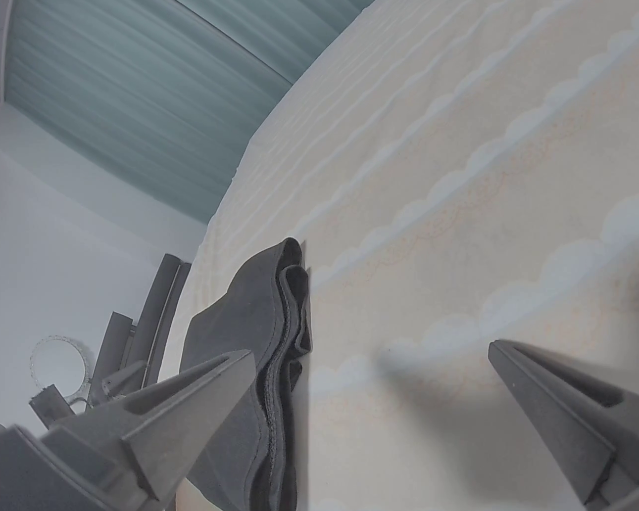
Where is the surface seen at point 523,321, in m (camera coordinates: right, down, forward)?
(0.071, 0.026, 0.073)

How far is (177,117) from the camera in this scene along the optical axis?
5.230 ft

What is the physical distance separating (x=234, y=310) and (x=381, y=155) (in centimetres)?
20.7

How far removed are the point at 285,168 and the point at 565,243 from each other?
408mm

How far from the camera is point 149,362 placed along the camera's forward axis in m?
1.715

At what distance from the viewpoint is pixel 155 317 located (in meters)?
1.896

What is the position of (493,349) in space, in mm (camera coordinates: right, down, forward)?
(61, 36, 77)

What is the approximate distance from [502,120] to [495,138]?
0.044 feet

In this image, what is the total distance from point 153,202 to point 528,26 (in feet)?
8.897

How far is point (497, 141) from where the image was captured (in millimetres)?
106

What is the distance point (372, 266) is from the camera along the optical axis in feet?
0.504

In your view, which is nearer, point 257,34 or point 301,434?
point 301,434

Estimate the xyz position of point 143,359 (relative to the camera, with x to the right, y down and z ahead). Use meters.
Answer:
(-1.314, 0.782, 1.694)

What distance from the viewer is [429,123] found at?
15.8 cm

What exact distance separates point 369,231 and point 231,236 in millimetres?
418

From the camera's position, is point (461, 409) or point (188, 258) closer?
point (461, 409)

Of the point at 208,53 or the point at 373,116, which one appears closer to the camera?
the point at 373,116

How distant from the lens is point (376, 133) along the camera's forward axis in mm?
217

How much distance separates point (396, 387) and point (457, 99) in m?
0.184

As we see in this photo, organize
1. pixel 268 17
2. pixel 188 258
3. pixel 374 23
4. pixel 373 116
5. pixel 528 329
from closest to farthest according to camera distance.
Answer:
pixel 528 329
pixel 373 116
pixel 374 23
pixel 268 17
pixel 188 258

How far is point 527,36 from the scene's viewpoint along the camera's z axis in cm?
10.1

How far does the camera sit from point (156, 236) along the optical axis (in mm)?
2118

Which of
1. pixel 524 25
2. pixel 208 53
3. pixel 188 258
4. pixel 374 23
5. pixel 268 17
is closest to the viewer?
pixel 524 25
